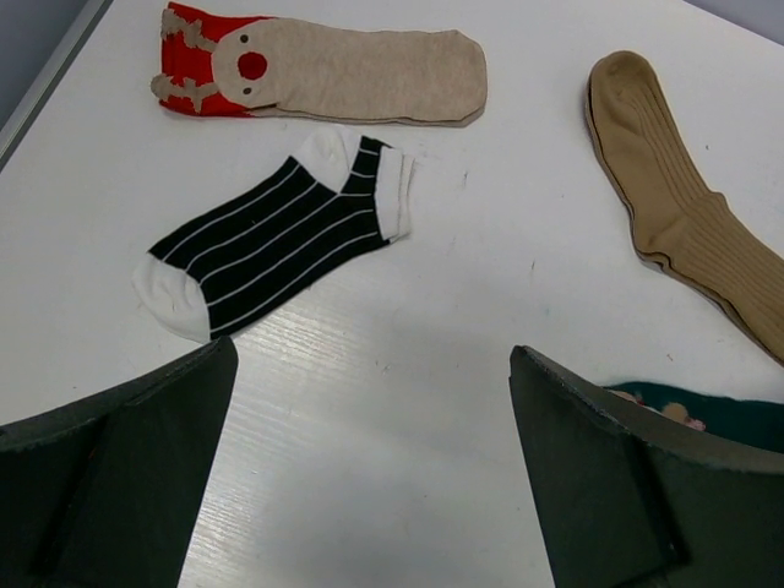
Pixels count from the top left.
If crop_x is updated from the striped sock seen at [277, 240]'s center x to the brown sock seen at [686, 219]'s center x, does the crop move toward the right or left?
Answer: Right
Moving a pointer rightward across the image, is the striped sock seen at [277, 240] reached after the brown sock seen at [686, 219]?
Answer: No
